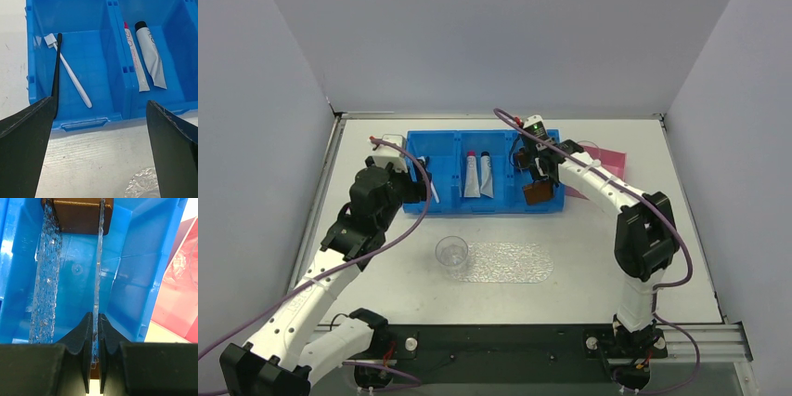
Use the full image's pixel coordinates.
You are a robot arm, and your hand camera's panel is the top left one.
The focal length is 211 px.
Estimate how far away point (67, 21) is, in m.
0.434
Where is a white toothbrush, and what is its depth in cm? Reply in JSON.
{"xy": [73, 77], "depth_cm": 41.2}
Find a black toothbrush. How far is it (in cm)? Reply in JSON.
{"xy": [56, 63], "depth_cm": 41.9}
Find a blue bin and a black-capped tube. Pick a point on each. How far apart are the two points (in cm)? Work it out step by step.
Blue bin: pixel (121, 74), depth ≈ 32.9 cm
Black-capped tube: pixel (150, 53), depth ≈ 43.7 cm
Difference across the image ≈ 8.3 cm
Depth difference = 43.7 − 32.9 = 10.8 cm
Straight-line distance = √(difference across the image² + depth difference²) = √(8.3² + 10.8²) = 13.6 cm
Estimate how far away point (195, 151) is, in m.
0.067
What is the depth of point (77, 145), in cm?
37.8
